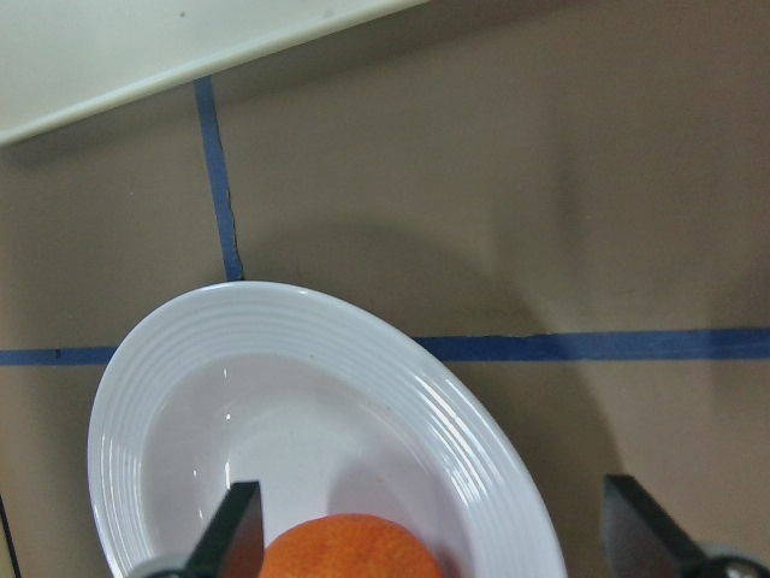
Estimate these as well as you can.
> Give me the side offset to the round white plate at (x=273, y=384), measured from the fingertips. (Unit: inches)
left 2.3 inches
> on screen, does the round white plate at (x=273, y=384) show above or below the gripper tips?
above
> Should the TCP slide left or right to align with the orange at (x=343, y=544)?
left
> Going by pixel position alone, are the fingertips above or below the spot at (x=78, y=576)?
above
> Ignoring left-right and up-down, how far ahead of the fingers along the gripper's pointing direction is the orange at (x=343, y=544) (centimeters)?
3.7 centimeters
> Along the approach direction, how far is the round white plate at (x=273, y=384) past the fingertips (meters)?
0.071 meters
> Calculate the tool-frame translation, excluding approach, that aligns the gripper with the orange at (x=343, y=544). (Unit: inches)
left 1.1 inches / down 1.5 inches
